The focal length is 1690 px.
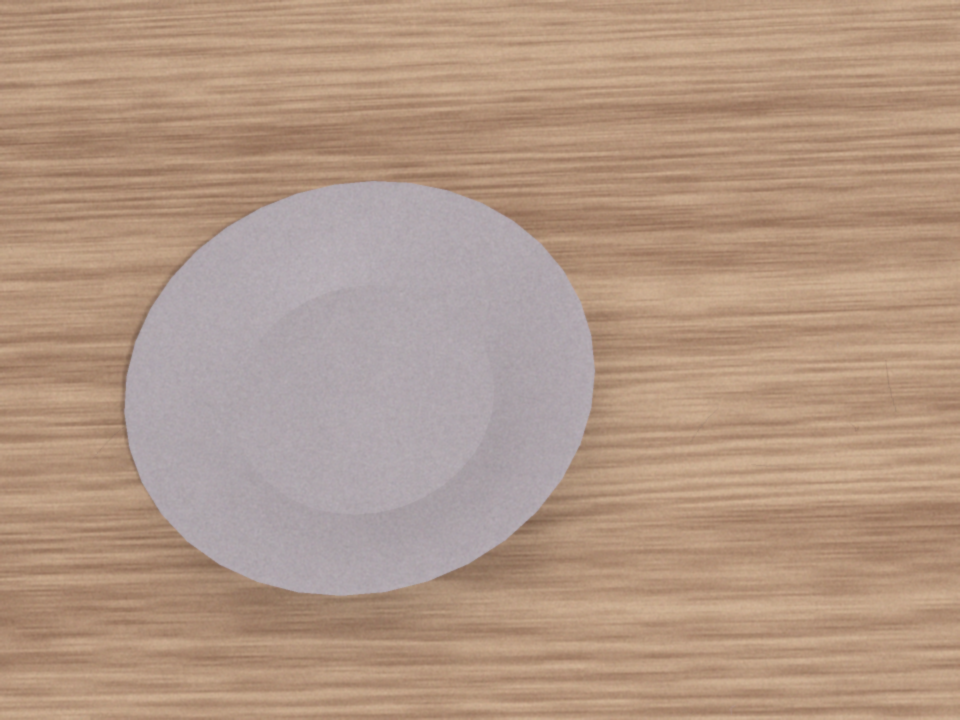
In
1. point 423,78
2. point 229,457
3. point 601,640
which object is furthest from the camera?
point 423,78

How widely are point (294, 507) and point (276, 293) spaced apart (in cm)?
8.9

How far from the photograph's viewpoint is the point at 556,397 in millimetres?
599

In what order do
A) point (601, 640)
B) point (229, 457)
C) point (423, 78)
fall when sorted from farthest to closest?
point (423, 78)
point (229, 457)
point (601, 640)

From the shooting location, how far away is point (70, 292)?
65.7 centimetres

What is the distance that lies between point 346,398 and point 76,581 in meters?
0.116

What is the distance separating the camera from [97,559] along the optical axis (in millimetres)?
599

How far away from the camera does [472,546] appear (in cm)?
56.8

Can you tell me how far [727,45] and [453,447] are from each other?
213 mm

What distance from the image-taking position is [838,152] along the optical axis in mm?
660

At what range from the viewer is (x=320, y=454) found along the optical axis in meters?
0.608

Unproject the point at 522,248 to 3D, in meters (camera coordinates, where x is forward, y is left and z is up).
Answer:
(0.627, -0.016, 0.041)

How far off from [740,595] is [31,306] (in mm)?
293

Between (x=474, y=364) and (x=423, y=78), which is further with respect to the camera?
(x=423, y=78)

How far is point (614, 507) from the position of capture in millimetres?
592

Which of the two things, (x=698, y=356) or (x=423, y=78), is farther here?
(x=423, y=78)

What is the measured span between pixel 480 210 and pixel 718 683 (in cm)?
19.7

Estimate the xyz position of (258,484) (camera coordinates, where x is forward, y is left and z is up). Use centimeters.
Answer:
(60.2, 7.9, -4.4)

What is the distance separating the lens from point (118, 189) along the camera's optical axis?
0.680 m

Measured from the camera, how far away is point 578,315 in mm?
609

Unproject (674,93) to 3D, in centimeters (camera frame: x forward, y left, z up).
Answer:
(68.1, -7.9, 10.8)

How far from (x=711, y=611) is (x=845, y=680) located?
0.161 ft
